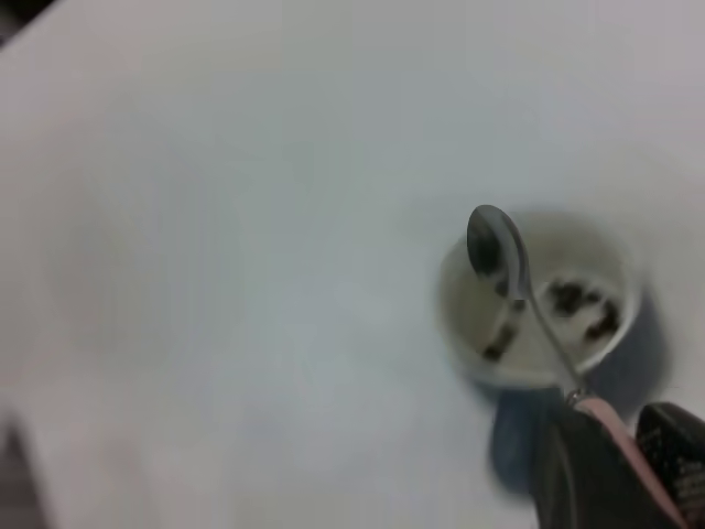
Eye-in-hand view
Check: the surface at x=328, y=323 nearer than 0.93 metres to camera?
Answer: yes
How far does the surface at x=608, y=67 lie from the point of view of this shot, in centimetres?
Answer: about 38.4 centimetres
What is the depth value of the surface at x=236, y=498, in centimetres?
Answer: about 37.3 centimetres
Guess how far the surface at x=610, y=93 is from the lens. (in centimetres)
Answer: about 37.7 centimetres
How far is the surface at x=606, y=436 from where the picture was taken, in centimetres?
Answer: about 10.8 centimetres
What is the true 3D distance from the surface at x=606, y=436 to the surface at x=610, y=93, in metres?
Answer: about 0.315 metres
